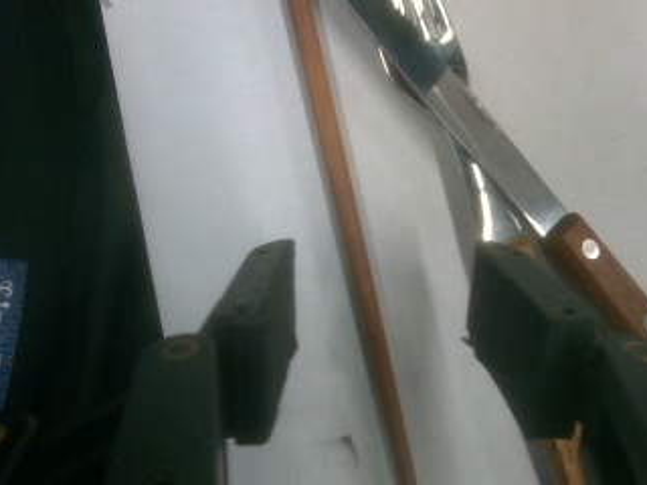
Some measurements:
Find the distance between the wooden-handled knife @ (x=563, y=243) and the camera. 11.6 centimetres.
Find the distance between the brown chopstick @ (x=350, y=233) and the camera. 12.9 centimetres.
Find the distance between pixel (x=362, y=211) and the camera. 12.9 centimetres.
